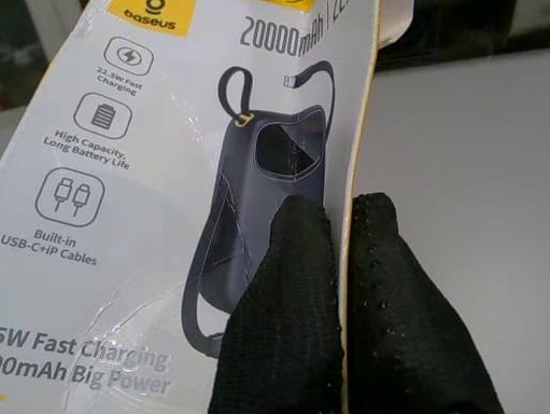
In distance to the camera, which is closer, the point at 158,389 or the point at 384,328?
the point at 384,328

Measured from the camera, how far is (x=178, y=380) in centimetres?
10.6

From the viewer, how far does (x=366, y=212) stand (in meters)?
0.080

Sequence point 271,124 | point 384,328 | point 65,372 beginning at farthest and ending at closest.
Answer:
1. point 271,124
2. point 65,372
3. point 384,328

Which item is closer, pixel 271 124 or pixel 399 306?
pixel 399 306

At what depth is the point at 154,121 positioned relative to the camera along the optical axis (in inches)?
5.14

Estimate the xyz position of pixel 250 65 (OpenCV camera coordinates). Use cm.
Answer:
(-0.8, -4.6, 14.1)

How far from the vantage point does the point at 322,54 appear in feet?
0.415

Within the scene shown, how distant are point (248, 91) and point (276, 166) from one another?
2.8cm

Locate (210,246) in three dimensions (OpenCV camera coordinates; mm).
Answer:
(-18, 11, 121)

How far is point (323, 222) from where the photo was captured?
8.3 centimetres

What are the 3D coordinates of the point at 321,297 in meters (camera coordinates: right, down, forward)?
(0.007, 0.013, 0.064)

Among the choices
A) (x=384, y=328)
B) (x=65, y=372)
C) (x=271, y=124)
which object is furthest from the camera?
(x=271, y=124)

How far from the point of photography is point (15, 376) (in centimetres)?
9.8

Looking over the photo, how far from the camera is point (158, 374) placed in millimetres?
106

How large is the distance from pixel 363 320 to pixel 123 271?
0.235 feet

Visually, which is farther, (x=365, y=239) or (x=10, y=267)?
(x=10, y=267)

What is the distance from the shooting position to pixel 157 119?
13.1cm

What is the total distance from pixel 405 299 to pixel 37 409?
0.083m

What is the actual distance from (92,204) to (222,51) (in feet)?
0.211

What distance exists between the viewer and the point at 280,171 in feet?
0.420

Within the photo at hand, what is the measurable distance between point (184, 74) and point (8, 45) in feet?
3.945

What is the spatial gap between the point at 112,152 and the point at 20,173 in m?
0.022
